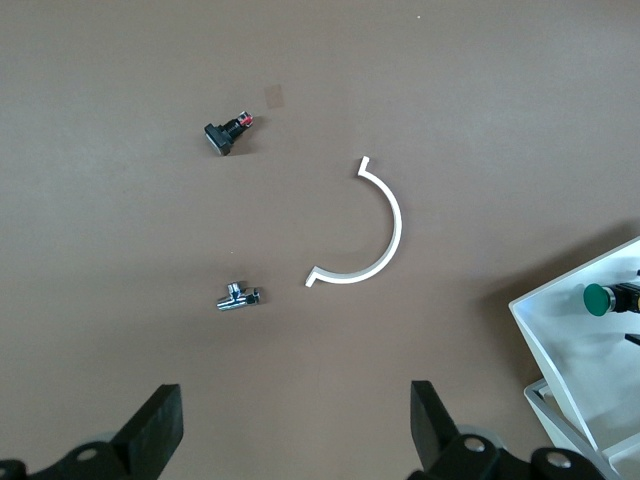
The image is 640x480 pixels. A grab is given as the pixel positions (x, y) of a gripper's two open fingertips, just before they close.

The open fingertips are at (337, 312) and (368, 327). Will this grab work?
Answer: No

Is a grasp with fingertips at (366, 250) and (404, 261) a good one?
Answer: Yes

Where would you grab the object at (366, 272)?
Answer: [[381, 242], [400, 251]]

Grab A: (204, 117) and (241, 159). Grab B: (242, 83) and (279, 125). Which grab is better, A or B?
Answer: A

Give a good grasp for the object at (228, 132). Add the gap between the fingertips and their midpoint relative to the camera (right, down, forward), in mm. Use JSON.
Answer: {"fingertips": [[217, 116], [244, 144]], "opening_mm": 52, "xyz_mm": [-123, -153, 519]}

